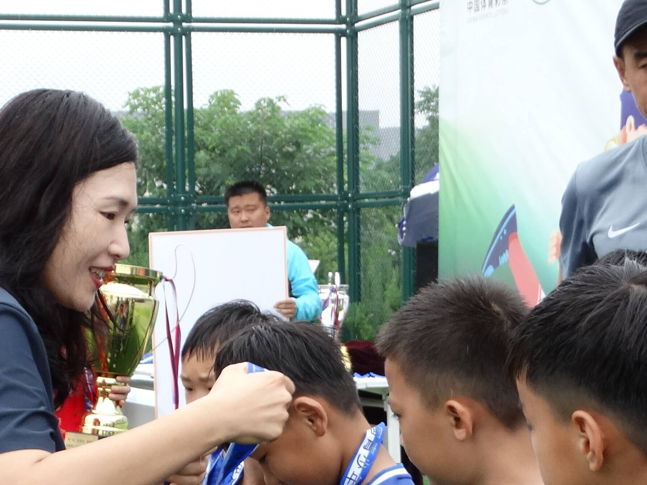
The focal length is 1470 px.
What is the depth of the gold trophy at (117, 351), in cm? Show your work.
Edge pixels: (133, 265), (98, 437)
True span ~ 28.7 cm
Span in the image = sqrt((133 - 98)**2 + (437 - 265)**2) = 176 px
Distance from the camera = focal length * true span / span in the image = 1470 * 28.7 / 176 = 239.7 cm
